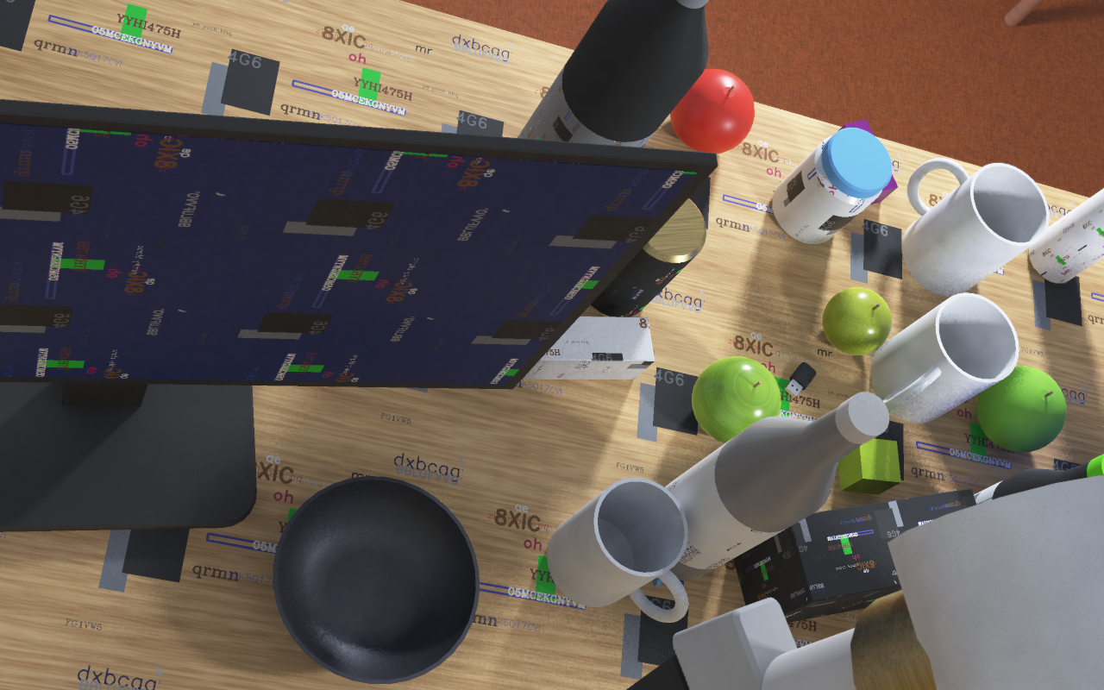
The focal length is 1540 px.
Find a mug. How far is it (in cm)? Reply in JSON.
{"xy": [960, 234], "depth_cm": 136.2}
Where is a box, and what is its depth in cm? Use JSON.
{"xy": [837, 555], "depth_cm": 117.6}
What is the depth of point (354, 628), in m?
1.128
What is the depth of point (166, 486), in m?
1.113
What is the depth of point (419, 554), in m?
1.160
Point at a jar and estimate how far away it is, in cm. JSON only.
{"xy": [831, 185], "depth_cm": 132.4}
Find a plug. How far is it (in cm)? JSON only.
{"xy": [800, 379], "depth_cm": 133.6}
